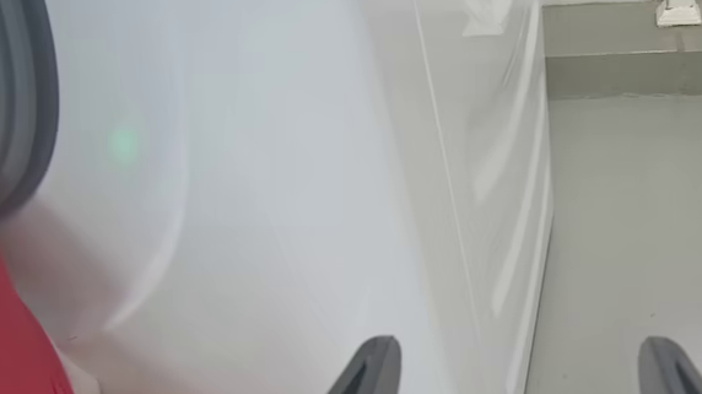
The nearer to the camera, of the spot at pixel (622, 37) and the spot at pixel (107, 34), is the spot at pixel (107, 34).
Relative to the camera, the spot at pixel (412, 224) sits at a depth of 236 millimeters.
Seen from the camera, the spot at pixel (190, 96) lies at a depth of 239 millimeters.
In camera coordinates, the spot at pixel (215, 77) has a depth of 227 millimeters.
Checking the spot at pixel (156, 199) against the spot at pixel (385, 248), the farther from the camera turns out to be the spot at pixel (156, 199).
